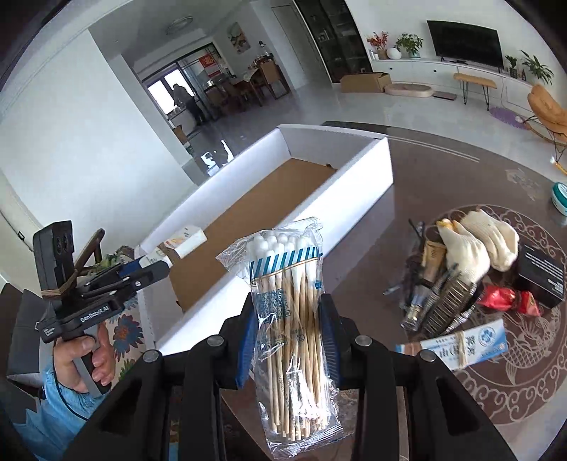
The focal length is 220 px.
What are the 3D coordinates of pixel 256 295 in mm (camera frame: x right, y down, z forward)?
(-16, 27, 111)

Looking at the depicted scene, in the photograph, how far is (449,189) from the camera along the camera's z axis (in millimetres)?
311

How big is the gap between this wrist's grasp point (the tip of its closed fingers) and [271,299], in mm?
23

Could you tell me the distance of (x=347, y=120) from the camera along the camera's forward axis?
1.866m

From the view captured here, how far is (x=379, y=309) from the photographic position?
25.4 cm

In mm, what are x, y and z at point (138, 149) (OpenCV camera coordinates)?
(-1324, -841, 1478)

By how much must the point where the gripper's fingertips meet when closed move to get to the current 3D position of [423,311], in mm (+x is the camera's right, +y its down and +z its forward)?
(156, 41, 77)

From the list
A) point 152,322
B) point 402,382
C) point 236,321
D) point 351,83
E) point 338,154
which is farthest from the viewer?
point 351,83

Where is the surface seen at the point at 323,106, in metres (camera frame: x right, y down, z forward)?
(0.469, -1.770, 2.397)

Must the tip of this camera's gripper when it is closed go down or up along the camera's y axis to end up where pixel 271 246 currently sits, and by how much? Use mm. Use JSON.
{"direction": "up", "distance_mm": 35}

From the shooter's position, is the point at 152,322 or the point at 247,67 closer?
the point at 152,322

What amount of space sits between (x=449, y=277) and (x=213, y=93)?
5.584 metres

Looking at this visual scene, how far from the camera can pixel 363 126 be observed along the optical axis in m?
0.569

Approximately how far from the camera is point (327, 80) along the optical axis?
3.246 m

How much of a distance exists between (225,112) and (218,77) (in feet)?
3.886

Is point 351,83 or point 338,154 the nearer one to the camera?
point 338,154

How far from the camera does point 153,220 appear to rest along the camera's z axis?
184.7 cm

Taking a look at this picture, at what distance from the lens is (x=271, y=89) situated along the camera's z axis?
3.505 meters

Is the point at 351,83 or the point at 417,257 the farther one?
the point at 351,83

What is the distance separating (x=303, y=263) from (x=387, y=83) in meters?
3.033

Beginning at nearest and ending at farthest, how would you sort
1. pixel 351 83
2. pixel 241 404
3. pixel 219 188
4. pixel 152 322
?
pixel 241 404 < pixel 152 322 < pixel 219 188 < pixel 351 83

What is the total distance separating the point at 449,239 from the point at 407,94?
8.360 ft

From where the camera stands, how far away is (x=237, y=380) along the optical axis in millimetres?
64

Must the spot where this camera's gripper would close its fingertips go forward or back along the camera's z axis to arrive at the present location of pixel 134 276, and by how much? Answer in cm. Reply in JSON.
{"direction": "forward", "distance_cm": 4.8}

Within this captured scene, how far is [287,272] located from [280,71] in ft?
15.614

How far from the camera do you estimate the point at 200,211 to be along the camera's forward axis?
48.3 centimetres

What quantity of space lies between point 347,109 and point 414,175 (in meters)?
2.234
